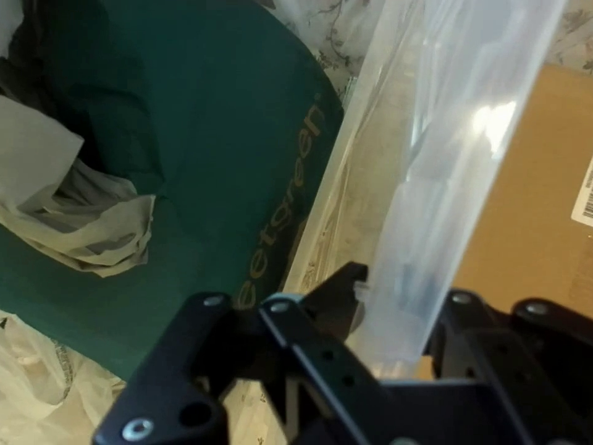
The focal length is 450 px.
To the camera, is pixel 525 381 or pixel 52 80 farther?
pixel 52 80

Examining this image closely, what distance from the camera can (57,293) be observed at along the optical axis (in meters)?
0.296

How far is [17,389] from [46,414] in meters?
0.030

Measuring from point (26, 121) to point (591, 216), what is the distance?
0.431 m

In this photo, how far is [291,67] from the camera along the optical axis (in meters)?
0.391

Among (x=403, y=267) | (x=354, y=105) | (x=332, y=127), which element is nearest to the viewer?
(x=403, y=267)

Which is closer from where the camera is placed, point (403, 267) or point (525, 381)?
point (525, 381)

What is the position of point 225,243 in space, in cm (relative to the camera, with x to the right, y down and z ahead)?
(-5.4, 1.6, 34.3)

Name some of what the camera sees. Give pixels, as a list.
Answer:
- clear lid (456, 173)

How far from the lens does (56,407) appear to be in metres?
0.365

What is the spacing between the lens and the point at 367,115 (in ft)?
0.994

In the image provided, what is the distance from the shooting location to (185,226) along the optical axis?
298mm

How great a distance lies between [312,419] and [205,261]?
0.808 feet

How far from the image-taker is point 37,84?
0.853 ft

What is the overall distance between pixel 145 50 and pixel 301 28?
290 mm

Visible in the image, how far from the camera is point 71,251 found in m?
0.190

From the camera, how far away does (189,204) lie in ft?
0.966

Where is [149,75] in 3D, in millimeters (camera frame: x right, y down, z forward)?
(-85, -85, 263)
